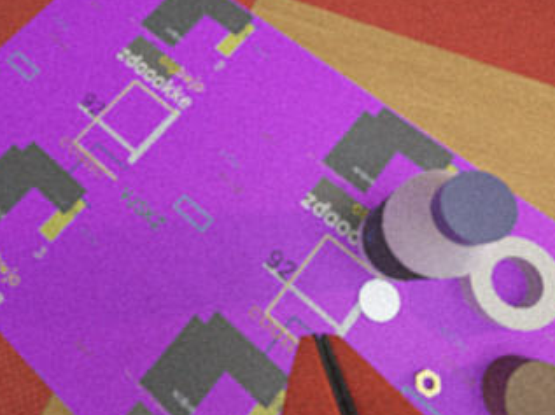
(1) Give me the depth of the nut at (433, 382). (Unit: millimetres)
Solution: 279 mm
(2) Give me the depth of the coin at (379, 300). (Unit: millimetres)
Solution: 290 mm
(3) Give me the depth of the bottle at (438, 226). (Unit: millimetres)
Solution: 183 mm
(4) Give me the depth of the cylinder at (538, 403). (Unit: millimetres)
Solution: 253 mm
(5) Give me the depth of the spot at pixel (382, 175). (Unit: millimetres)
Solution: 308 mm
(6) Give me the depth of the spot at pixel (491, 48). (Unit: millimetres)
Solution: 1088 mm
